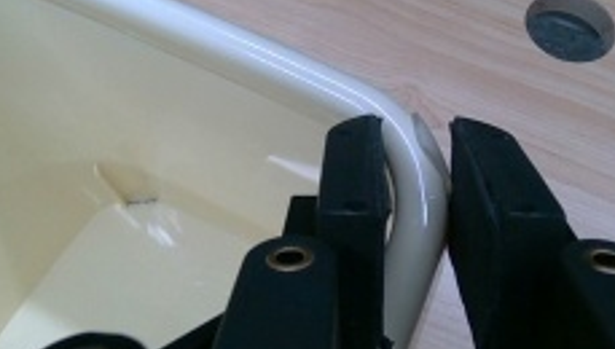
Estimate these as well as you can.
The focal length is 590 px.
Can you tell how far the spot at pixel (543, 132) is from the camera? (in cm) -> 27.9
Range to the spot at pixel (240, 14)? (in cm) -> 32.3
Is the spot at pixel (479, 33) farther from the camera than the spot at pixel (522, 234)? Write 1 for yes and 0 for no. -> 1
From where this photo was taken, how far away is the spot at pixel (605, 264)? (in cm) -> 6.8
Estimate the distance between the camera and the spot at pixel (151, 191). (in cm) -> 26.7
How much distance separates the camera from the spot at pixel (366, 261)? (in cm) -> 7.6
